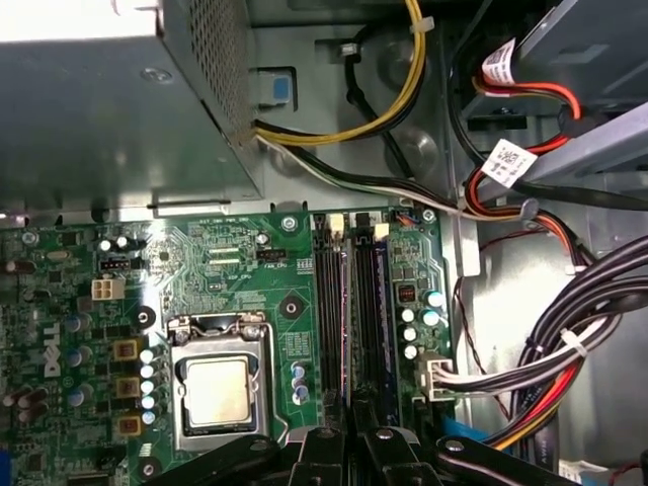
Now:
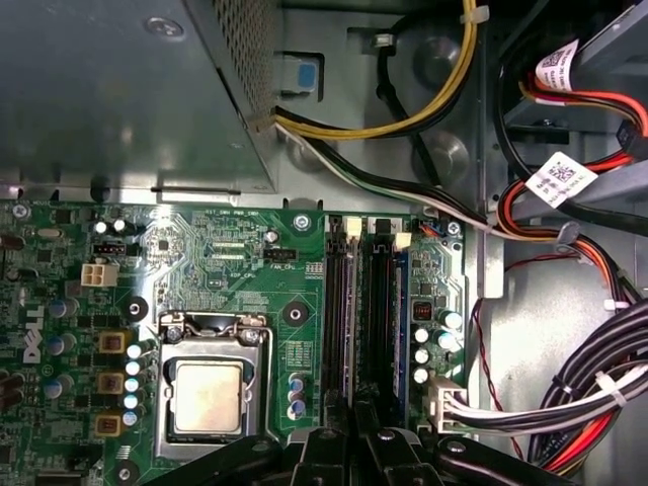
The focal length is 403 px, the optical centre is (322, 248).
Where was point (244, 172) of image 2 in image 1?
[232, 183]
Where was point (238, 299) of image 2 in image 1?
[237, 299]
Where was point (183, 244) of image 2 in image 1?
[182, 254]
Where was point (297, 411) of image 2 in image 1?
[301, 396]
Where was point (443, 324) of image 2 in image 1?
[427, 303]
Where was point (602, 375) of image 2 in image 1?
[566, 331]
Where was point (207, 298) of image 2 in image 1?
[208, 301]
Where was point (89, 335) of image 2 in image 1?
[103, 346]
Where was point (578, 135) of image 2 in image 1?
[535, 119]
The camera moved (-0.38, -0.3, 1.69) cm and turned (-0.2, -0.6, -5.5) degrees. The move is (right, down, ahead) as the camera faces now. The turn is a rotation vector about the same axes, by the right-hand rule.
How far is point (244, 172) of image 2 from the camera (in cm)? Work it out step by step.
Same point in image 1: (232, 183)
Lens distortion: small
With the camera's turn undone = (232, 183) rotated by (0.2, 0.6, 5.5) degrees = (243, 174)
Shift in y = 174 - 172 = 2 px, too small to triangulate
Estimated depth: about 16.0 cm
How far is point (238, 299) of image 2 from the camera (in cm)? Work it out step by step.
Same point in image 1: (237, 299)
Lens distortion: small
With the camera's turn undone = (237, 299) rotated by (0.2, 0.6, 5.5) degrees = (237, 289)
Shift in y = 289 - 299 = -10 px
Pixels from centre = 289 - 248 = 41 px
Depth = (focal length * move down - pixels from centre * move ahead) / shift = (403 * (-0.3) - 41 * 1.69) / (-10) = (-120.9 - 69.29) / (-10) = -190.19 / (-10) = 19.0 cm
